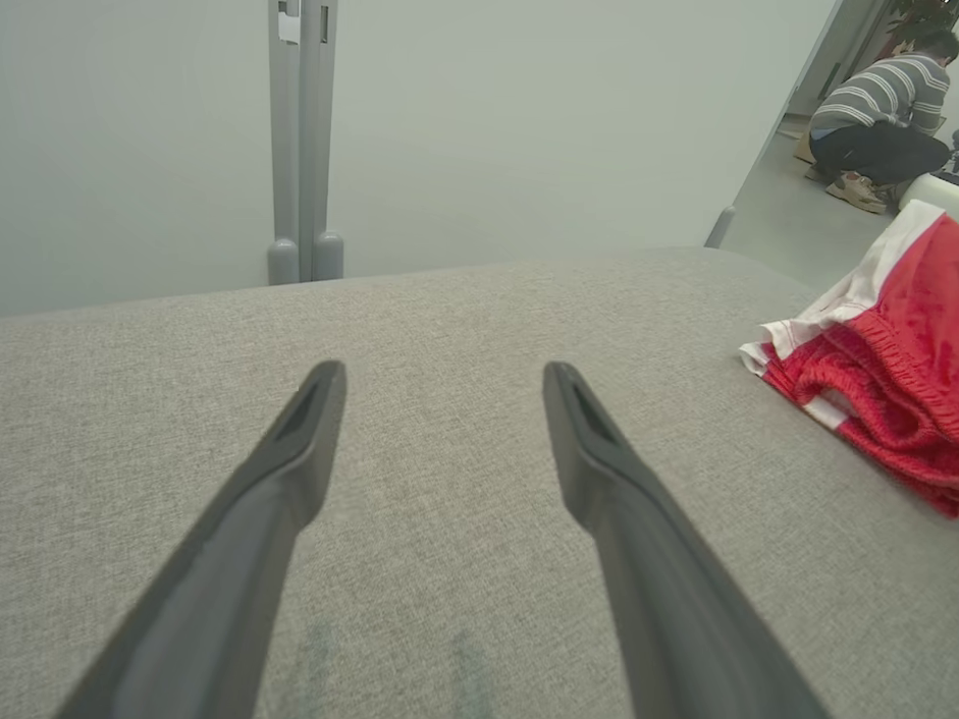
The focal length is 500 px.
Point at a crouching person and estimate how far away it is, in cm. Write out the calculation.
Pixel: (883, 113)
Edge pixels: (858, 74), (932, 172)
Apparent span = √((932 - 858)² + (172 - 74)²) = 123 px
Real span ≈ 52.6 cm
Distance = focal length × real span / apparent span = 500 × 52.6 / 123 = 213.8 cm
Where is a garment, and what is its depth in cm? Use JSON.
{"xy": [928, 378], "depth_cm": 25.8}
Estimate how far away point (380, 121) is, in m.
0.589
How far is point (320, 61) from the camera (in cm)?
51.9
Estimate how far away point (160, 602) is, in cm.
6.0
